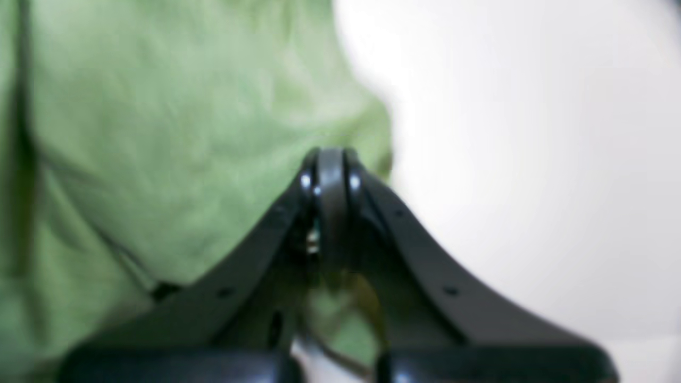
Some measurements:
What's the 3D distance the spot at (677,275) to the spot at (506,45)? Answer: 8.1 in
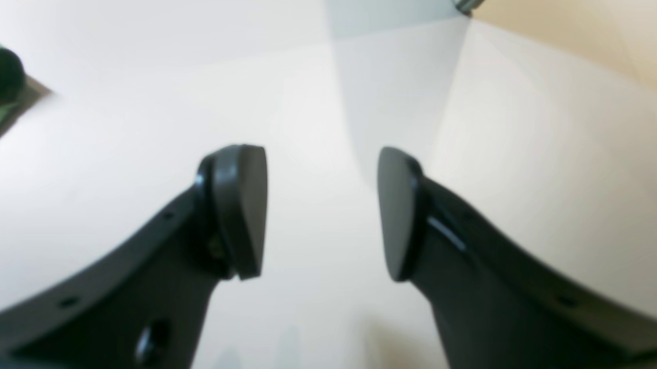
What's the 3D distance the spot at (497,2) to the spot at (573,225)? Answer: 10.9 in
